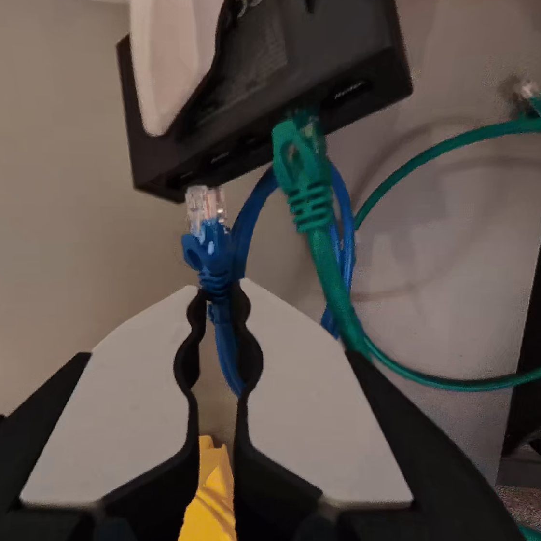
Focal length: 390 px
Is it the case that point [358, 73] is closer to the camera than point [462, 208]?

yes

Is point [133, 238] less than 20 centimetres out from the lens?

no

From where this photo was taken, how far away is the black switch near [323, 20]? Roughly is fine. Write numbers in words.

ten centimetres

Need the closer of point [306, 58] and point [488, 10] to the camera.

point [306, 58]

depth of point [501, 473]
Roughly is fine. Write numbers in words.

one hundred one centimetres

